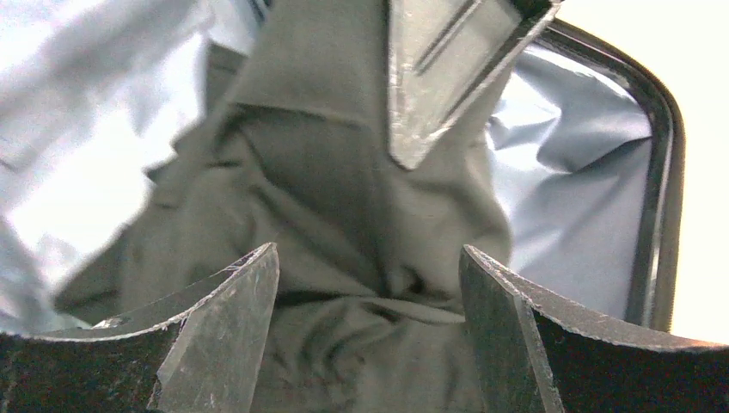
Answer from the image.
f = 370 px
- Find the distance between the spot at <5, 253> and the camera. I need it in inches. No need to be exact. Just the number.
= 9
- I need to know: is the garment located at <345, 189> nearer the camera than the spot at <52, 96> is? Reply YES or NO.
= YES
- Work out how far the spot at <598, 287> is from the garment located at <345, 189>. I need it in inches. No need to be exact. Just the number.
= 7
